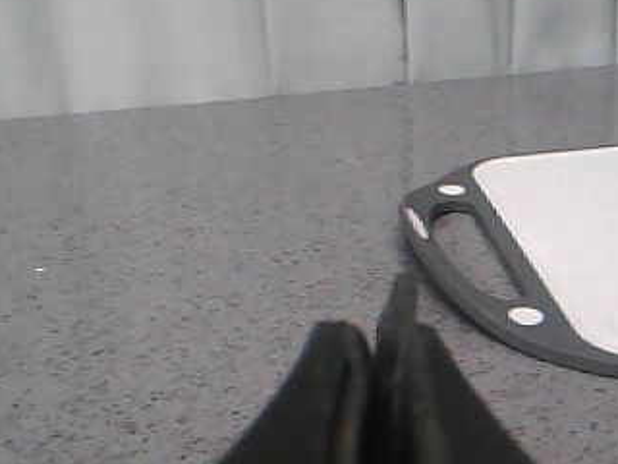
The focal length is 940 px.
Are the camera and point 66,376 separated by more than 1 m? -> no
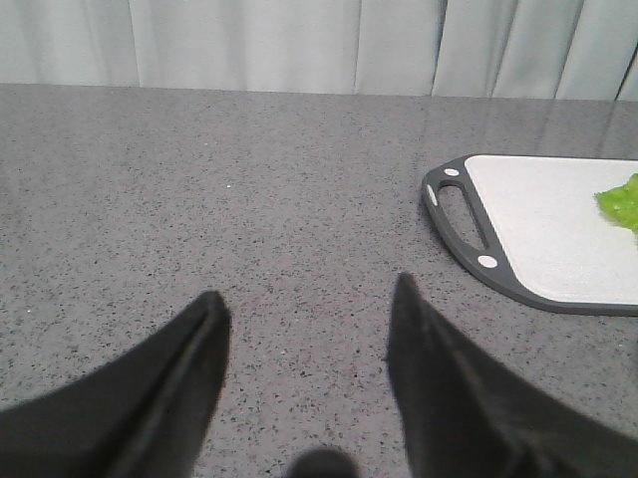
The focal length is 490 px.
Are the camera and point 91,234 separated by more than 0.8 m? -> no
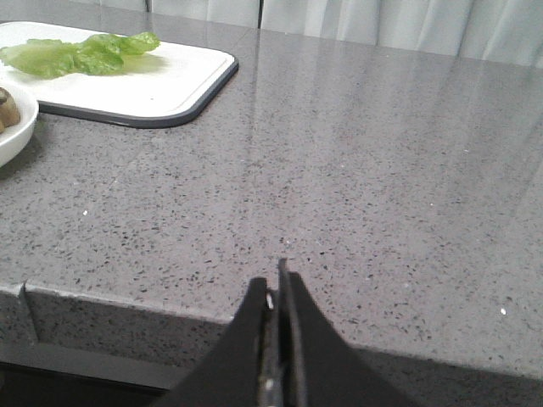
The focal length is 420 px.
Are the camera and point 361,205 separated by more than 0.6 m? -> no
